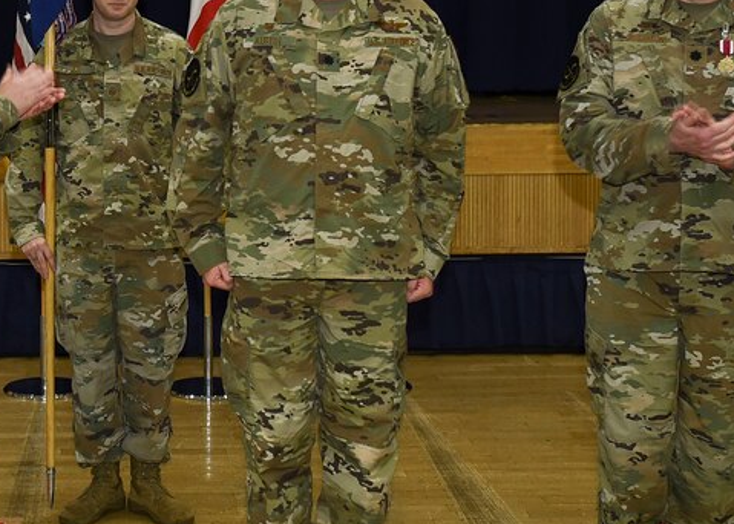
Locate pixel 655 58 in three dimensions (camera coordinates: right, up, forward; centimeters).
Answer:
(65, 46, 413)

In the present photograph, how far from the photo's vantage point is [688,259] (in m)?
4.09

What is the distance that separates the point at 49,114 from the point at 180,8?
4173 mm

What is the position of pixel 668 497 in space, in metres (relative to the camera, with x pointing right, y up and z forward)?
(0.71, -0.55, 4.31)

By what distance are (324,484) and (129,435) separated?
4.84 feet

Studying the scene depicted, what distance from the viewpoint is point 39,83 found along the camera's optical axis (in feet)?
14.9

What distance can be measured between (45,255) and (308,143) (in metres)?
1.57

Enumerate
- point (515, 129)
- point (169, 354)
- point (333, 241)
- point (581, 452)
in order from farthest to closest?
1. point (515, 129)
2. point (581, 452)
3. point (169, 354)
4. point (333, 241)

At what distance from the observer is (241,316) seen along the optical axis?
3.96 m

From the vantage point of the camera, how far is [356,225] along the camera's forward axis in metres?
3.90

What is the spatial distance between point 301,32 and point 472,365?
4.04m

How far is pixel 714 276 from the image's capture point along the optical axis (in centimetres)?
411

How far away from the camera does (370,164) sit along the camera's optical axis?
391 centimetres

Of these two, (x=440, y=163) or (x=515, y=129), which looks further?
(x=515, y=129)

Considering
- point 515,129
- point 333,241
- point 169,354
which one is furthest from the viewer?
point 515,129

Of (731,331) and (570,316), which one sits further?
(570,316)

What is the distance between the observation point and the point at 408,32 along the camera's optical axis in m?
3.92

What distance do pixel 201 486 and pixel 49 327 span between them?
701 millimetres

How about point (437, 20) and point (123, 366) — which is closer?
point (437, 20)

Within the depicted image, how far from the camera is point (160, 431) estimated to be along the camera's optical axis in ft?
17.7

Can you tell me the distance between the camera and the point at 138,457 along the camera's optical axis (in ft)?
17.7

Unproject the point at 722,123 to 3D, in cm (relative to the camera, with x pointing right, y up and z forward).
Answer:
(74, 29, 385)

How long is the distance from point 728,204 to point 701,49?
35 centimetres
